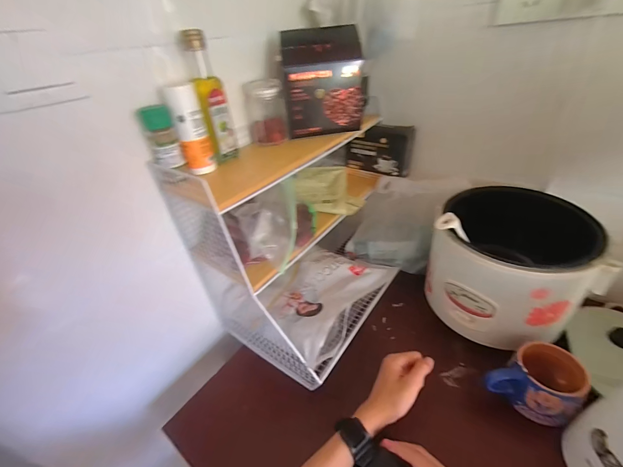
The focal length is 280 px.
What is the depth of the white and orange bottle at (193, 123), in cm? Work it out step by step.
Edge pixels: (176, 84), (206, 174)
Actual size ≈ 14.6 cm
Apparent size = √((206 - 176)² + (174 - 84)²) = 95 px
Depth = focal length × actual size / apparent size = 280 × 14.6 / 95 = 43.0 cm
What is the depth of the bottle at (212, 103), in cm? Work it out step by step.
Edge pixels: (189, 28), (230, 158)
Actual size ≈ 21.5 cm
Apparent size = √((230 - 189)² + (158 - 28)²) = 136 px
Depth = focal length × actual size / apparent size = 280 × 21.5 / 136 = 44.3 cm
